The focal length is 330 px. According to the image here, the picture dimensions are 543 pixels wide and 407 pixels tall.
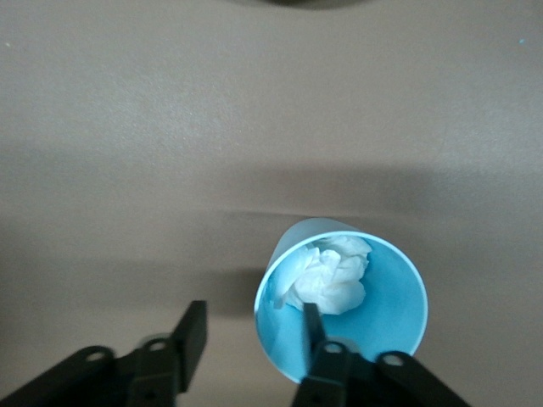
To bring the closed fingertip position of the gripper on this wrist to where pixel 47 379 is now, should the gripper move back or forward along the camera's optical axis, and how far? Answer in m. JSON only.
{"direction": "back", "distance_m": 0.065}

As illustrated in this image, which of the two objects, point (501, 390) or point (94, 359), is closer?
point (94, 359)

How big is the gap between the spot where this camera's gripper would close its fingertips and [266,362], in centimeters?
8.9

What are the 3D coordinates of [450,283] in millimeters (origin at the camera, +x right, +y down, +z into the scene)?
(124, 54, 229)

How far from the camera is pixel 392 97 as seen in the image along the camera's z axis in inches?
8.18

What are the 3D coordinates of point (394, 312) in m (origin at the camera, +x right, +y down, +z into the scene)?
(0.063, 0.056, 0.173)

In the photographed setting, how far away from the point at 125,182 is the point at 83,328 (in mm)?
111

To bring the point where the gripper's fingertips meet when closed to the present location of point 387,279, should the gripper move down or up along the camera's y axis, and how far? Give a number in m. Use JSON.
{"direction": "up", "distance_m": 0.022}

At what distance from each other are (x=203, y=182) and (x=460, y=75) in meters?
0.18

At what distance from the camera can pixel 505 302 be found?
23.1 cm

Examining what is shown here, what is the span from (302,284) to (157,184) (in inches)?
4.45

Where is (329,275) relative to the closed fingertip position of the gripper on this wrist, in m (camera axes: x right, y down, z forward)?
(0.043, -0.023, 0.028)

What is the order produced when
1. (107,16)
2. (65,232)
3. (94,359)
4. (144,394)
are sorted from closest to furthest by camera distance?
(144,394) < (94,359) < (107,16) < (65,232)

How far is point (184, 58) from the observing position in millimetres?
202

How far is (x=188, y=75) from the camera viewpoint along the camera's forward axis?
0.20 meters

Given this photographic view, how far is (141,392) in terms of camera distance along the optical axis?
3.48 inches

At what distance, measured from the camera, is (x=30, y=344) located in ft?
0.77

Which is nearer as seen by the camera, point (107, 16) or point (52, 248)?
point (107, 16)

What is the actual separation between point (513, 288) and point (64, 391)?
266 millimetres

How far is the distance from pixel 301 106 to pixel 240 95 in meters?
0.04

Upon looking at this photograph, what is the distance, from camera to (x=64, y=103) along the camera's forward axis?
0.21 meters

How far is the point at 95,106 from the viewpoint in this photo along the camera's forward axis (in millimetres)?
206

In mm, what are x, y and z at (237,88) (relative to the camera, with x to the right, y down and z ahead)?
(-23, -74, 206)

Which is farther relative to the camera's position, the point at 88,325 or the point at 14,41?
the point at 88,325

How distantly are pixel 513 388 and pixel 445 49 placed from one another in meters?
0.25

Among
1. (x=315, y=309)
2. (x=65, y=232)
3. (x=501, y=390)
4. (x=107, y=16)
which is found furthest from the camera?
(x=501, y=390)

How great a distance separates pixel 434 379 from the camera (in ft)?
0.33
